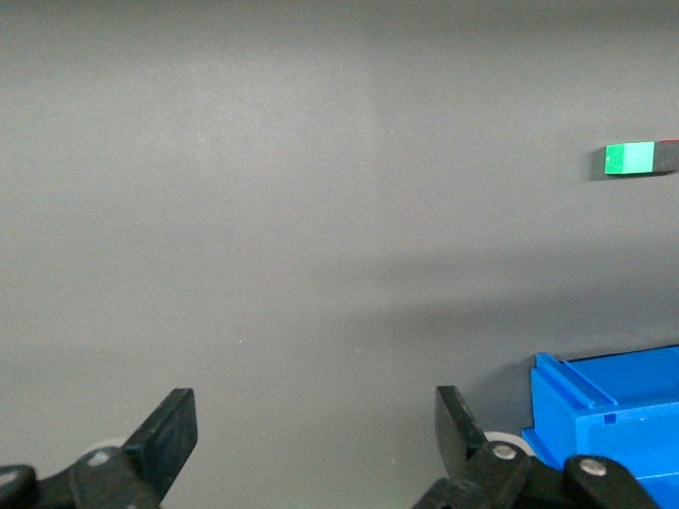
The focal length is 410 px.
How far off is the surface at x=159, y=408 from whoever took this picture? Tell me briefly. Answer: Estimated at 13.3 cm.
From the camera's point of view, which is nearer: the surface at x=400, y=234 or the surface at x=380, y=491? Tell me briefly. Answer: The surface at x=400, y=234, I think.
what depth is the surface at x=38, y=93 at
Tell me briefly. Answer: About 48.9 cm from the camera.
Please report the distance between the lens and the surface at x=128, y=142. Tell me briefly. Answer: 50.3 cm, roughly.
